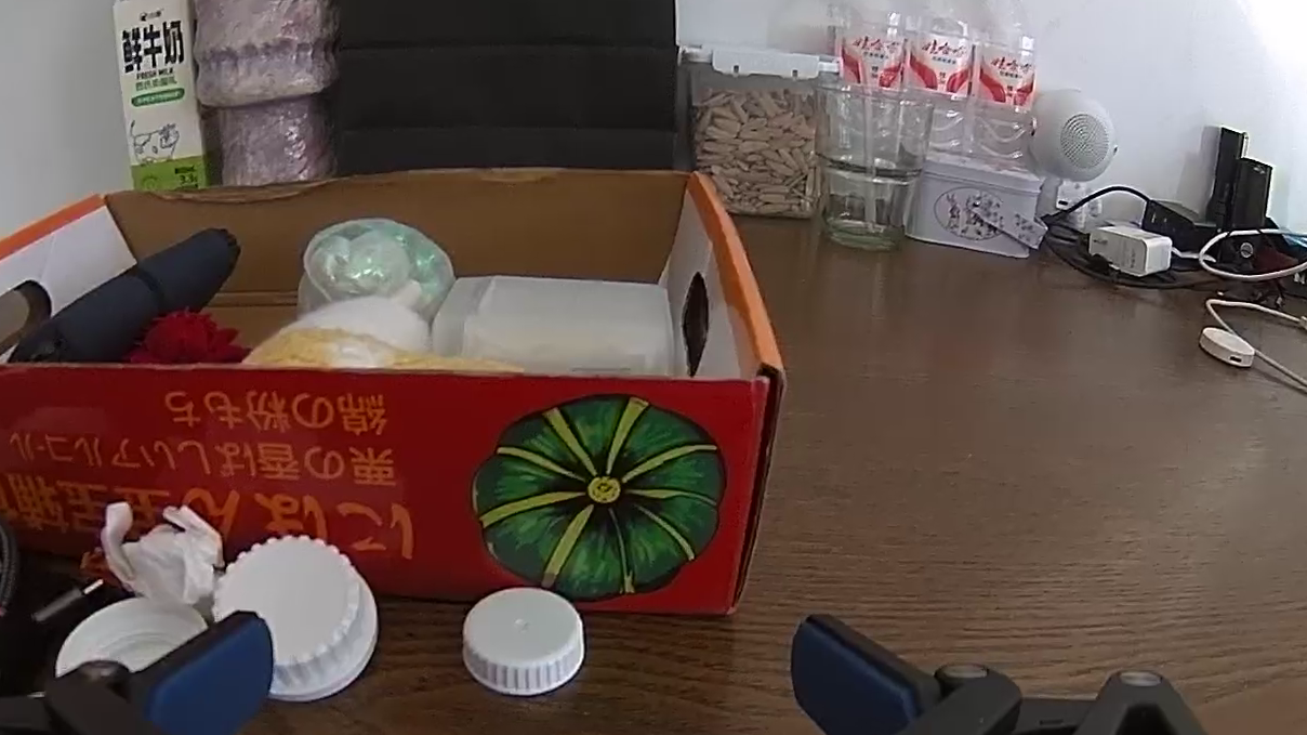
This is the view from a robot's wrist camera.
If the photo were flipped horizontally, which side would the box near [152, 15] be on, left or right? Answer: right
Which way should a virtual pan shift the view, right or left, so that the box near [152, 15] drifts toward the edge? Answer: right
